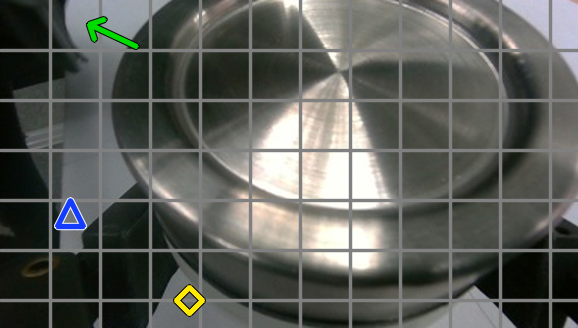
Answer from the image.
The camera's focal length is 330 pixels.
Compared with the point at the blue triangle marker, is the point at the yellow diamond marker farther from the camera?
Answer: No
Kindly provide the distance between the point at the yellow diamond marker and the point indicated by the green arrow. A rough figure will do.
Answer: 31 cm
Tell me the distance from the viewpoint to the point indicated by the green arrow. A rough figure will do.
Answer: 33 cm
